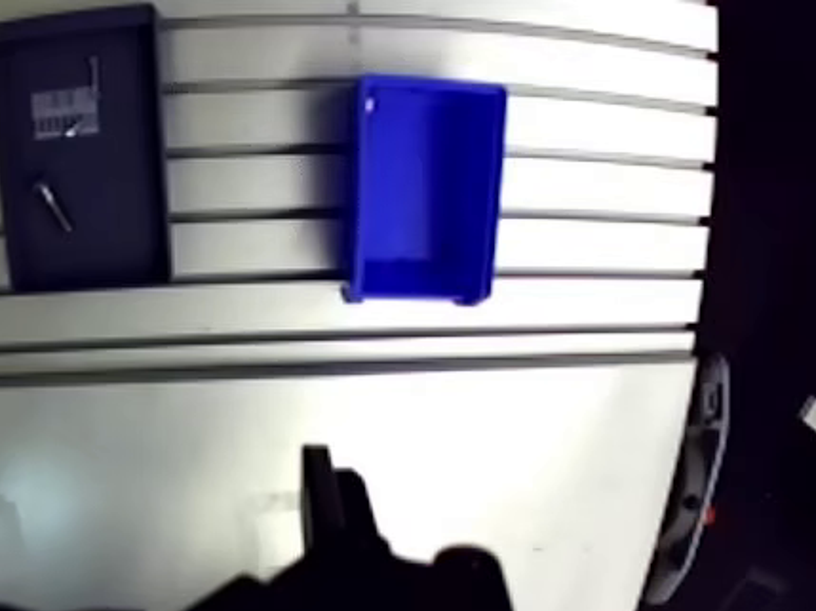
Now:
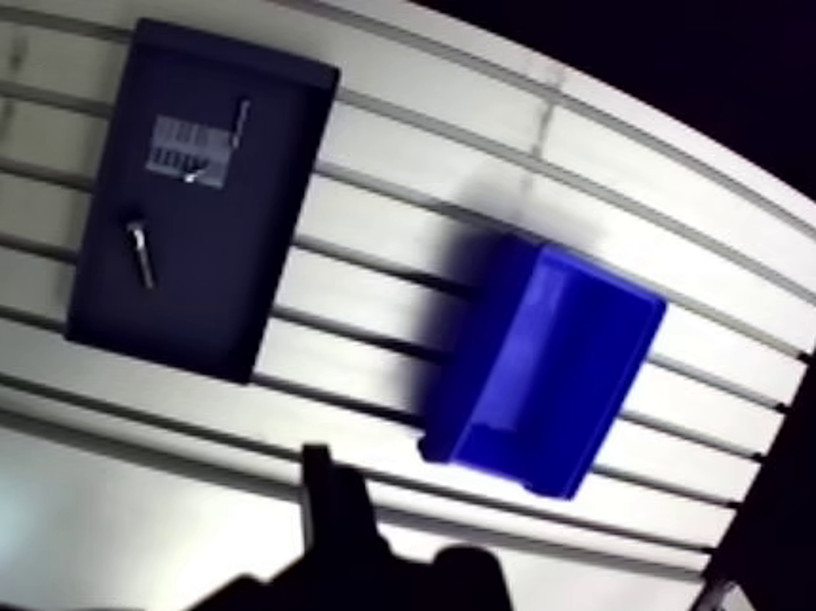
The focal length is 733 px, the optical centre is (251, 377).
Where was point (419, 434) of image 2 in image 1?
[340, 285]
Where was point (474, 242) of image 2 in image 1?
[329, 103]
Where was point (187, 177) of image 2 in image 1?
[68, 133]
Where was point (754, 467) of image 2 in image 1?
[702, 231]
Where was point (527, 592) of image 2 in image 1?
[510, 410]
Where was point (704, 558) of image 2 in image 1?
[689, 336]
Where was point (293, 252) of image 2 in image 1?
[171, 163]
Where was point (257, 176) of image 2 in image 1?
[123, 113]
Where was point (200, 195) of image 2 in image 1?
[84, 143]
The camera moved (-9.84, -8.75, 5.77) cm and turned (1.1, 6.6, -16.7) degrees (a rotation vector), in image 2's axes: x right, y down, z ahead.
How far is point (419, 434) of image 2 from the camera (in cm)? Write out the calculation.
Same point in image 1: (340, 285)
Lens distortion: small
With the camera's turn undone = (340, 285) rotated by (-1.1, -6.6, 16.7) degrees = (277, 317)
Disparity in x = 277 - 419 = -142 px
Pixels from centre = 277 - 251 = 26 px
Depth = (focal length × move right - pixels from centre × move ahead) / disparity = (733 × (-9.84) - 26 × 5.77) / (-142) = (-7212.72 - 150.02) / (-142) = -7362.74 / (-142) = 51.9 cm
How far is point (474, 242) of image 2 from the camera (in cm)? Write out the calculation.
Same point in image 1: (329, 103)
Lens distortion: too large to triangulate
Estimated depth ≈ 47.1 cm
